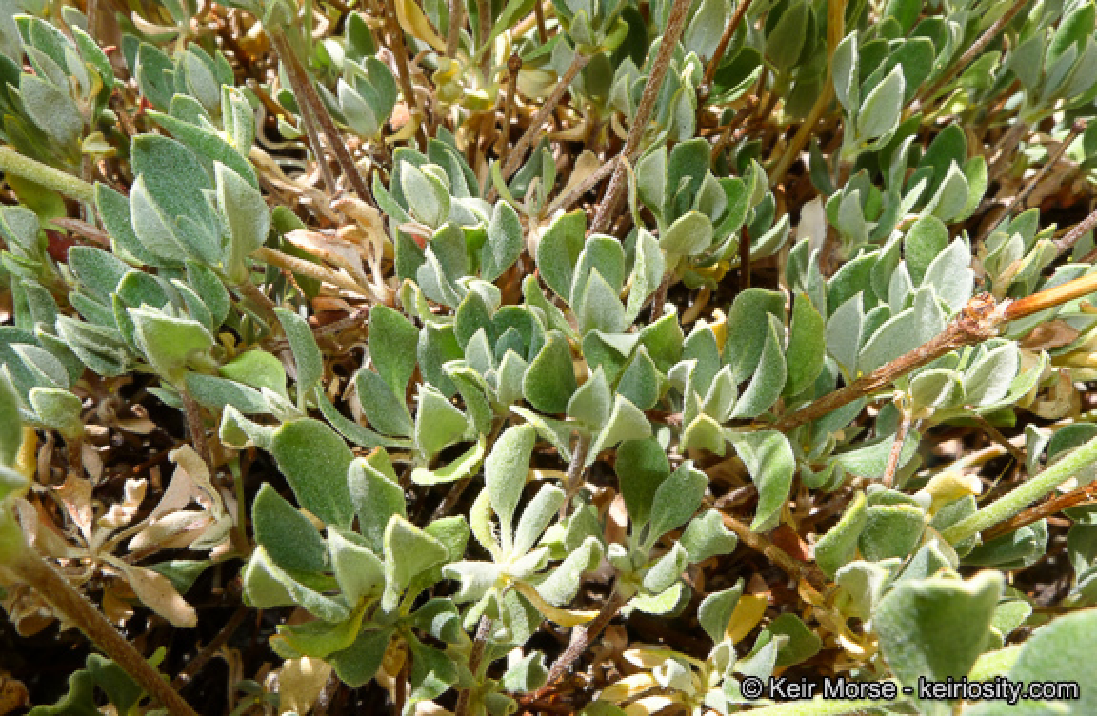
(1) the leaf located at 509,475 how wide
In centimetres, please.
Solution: 0.5
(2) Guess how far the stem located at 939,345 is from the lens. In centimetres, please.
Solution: 14.7
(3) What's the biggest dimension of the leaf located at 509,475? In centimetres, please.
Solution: 1.5
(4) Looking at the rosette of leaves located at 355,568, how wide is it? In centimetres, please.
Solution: 3.6
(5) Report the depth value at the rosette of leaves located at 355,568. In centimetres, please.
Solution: 13.6
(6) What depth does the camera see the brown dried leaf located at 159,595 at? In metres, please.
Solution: 0.168
